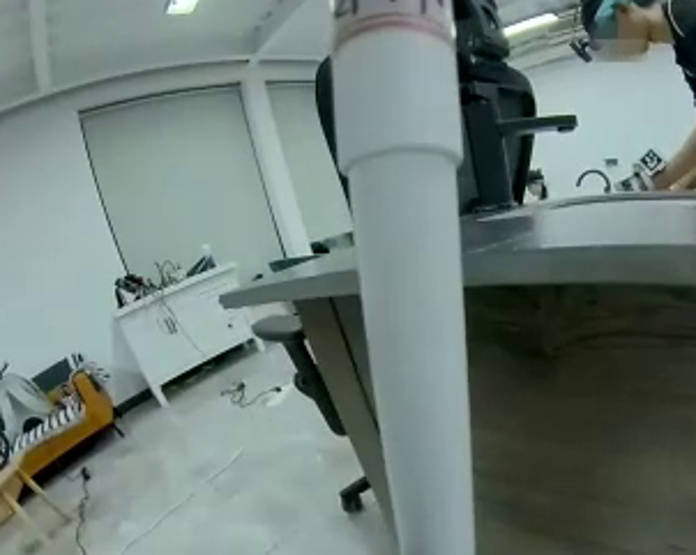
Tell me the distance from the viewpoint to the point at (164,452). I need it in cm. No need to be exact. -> 181 centimeters
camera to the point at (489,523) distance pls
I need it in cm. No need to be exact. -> 20 centimeters
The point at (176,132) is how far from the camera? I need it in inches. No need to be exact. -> 130 inches
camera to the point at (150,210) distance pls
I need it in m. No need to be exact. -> 3.16 meters
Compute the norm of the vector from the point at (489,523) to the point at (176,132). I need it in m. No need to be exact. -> 3.84 meters
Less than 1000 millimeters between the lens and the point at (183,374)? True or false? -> False
